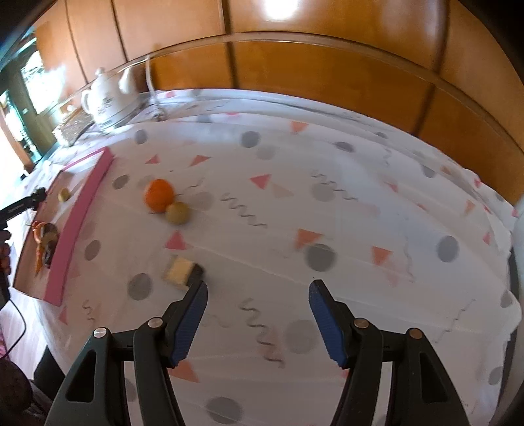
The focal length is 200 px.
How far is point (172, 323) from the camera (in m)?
0.072
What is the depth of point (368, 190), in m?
0.218
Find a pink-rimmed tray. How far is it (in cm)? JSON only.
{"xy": [97, 164], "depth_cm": 25.8}
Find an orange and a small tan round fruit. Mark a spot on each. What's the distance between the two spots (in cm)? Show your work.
Orange: pixel (159, 196), depth ≈ 20.8 cm
Small tan round fruit: pixel (177, 212), depth ≈ 20.5 cm
Difference across the image ≈ 3.1 cm
Depth difference = 20.8 - 20.5 = 0.3 cm
Straight-line distance = √(difference across the image² + depth difference²) = √(3.1² + 0.3²) = 3.1 cm
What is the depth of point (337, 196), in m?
0.228
